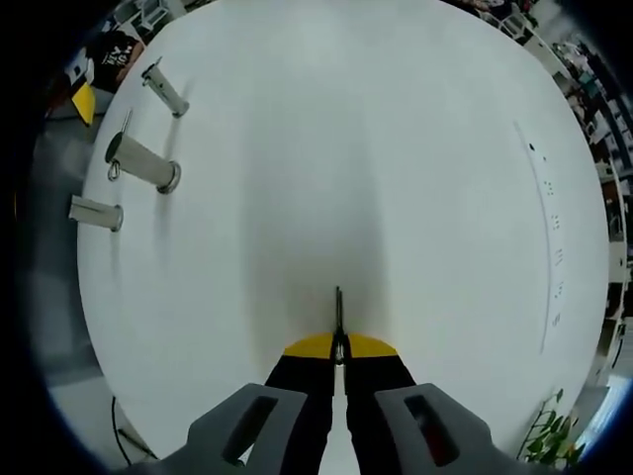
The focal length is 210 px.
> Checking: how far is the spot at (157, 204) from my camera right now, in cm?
Maybe 12.3 centimeters.
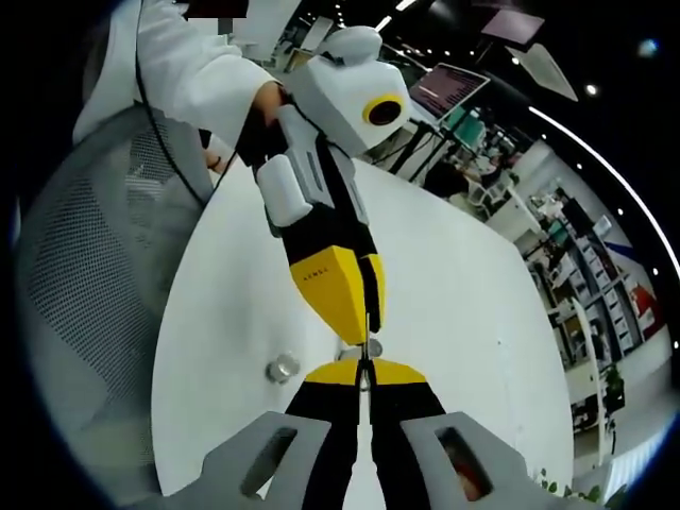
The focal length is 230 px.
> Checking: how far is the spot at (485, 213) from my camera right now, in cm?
Maybe 324.5 centimeters.
